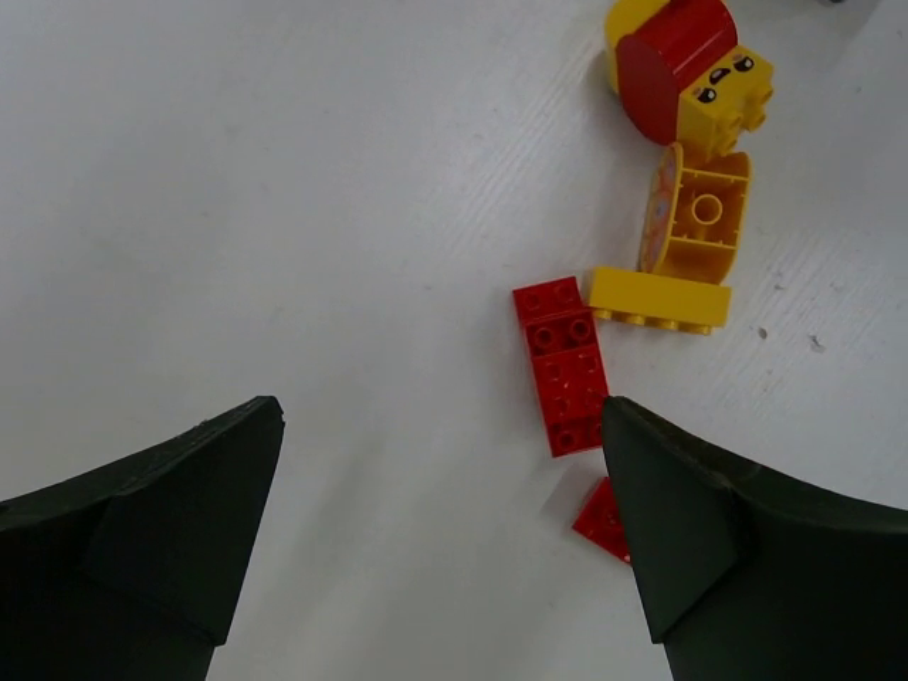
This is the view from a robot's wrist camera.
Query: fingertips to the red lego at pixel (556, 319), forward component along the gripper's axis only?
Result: 8.9 cm.
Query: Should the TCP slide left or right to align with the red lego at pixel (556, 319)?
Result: Right.
